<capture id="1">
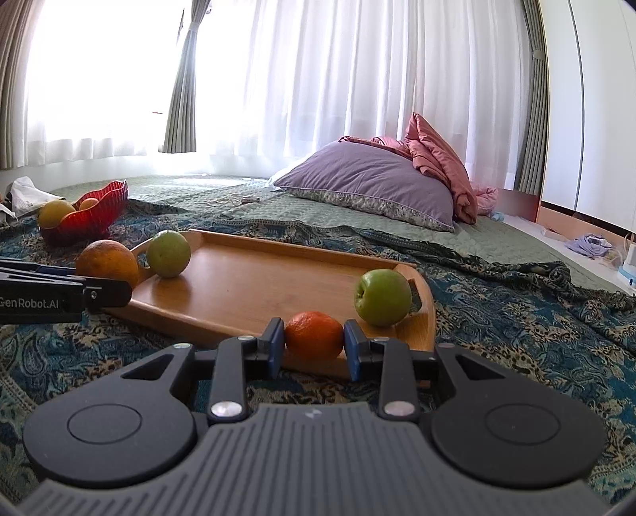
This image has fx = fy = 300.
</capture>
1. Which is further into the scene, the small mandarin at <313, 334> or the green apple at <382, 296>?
green apple
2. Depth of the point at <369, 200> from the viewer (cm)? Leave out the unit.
95.4
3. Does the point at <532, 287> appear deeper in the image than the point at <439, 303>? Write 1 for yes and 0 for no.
1
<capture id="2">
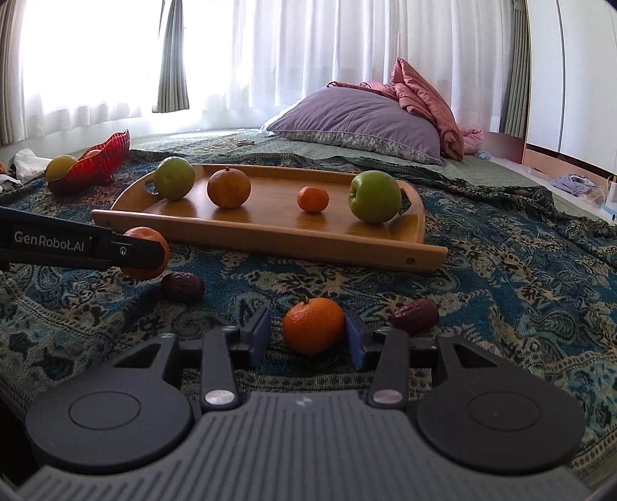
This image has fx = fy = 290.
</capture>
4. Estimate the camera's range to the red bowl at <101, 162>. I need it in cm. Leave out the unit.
42.2
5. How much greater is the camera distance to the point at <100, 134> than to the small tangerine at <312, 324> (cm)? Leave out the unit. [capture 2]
106.2
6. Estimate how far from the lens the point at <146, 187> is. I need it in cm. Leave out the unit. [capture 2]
34.7
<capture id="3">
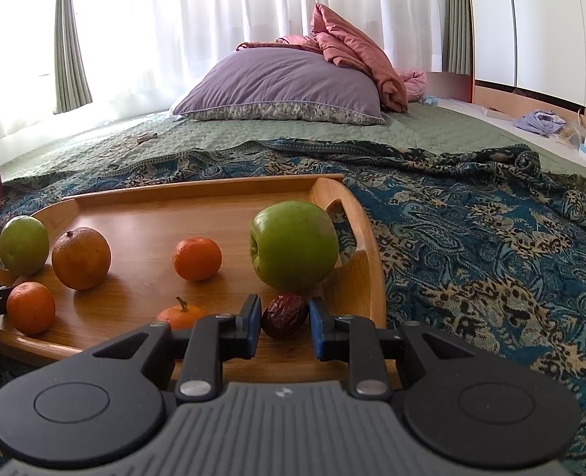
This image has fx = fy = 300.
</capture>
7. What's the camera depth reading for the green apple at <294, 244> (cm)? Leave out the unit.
17.2
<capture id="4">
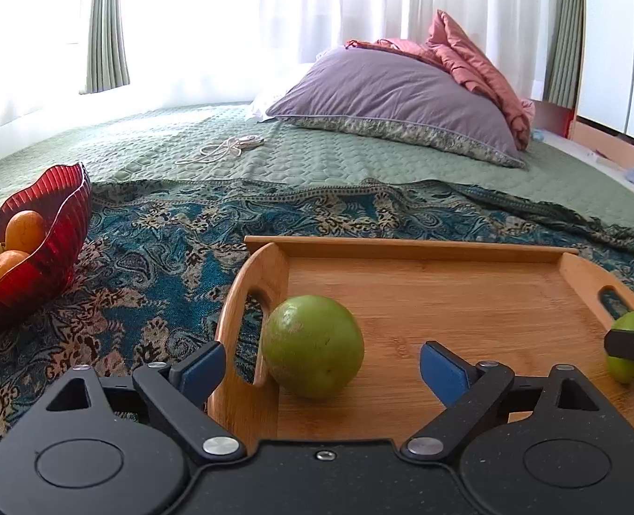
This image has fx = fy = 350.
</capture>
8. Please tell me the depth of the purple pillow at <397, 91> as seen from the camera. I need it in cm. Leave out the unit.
80.8
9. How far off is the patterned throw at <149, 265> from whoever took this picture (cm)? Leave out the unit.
30.5
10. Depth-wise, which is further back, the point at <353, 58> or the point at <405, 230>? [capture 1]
point at <353, 58>
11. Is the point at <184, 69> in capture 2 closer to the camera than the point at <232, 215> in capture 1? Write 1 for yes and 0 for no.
0
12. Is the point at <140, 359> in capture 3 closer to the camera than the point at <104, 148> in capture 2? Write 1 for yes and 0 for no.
1
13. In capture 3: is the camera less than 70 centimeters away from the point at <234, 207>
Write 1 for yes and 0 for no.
1
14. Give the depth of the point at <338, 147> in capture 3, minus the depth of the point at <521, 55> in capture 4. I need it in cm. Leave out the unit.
-82.5
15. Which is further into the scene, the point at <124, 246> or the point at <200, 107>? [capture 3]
point at <200, 107>
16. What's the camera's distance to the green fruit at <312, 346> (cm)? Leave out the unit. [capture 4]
17.1
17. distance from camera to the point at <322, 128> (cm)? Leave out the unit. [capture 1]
163.6
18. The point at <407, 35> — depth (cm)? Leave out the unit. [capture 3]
126.1
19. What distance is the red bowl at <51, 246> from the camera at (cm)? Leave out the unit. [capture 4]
22.2
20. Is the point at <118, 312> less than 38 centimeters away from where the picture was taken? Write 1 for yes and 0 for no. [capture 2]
1
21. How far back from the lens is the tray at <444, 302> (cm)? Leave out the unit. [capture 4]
27.8
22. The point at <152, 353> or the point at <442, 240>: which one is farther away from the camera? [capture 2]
point at <442, 240>
